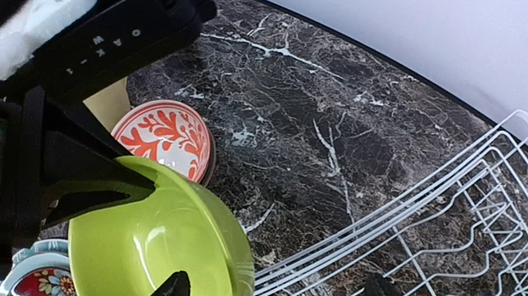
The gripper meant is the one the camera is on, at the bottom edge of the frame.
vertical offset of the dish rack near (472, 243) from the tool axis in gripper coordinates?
16.5cm down
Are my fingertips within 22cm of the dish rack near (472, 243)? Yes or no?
no
